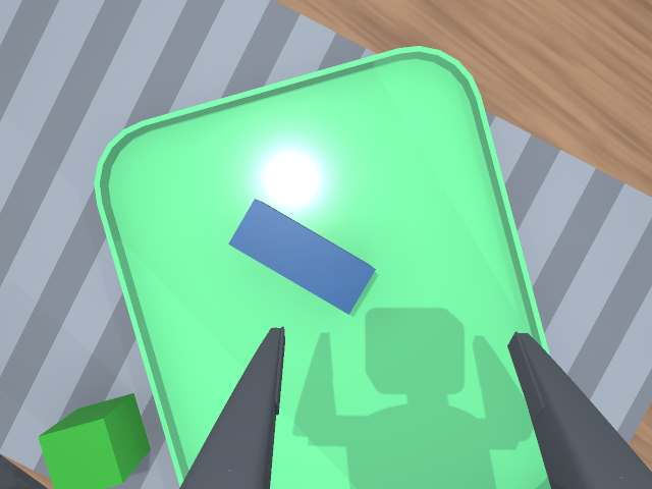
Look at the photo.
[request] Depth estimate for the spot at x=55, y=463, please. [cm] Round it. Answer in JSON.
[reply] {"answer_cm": 23}
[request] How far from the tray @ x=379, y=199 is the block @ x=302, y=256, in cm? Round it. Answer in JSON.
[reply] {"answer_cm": 6}
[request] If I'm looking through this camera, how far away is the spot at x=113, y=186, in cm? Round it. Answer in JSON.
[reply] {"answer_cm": 26}
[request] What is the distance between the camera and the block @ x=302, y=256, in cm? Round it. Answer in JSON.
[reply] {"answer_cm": 22}
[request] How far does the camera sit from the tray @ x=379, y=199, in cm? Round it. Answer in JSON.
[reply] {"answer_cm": 25}
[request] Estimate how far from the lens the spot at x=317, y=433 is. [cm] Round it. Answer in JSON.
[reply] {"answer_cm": 26}
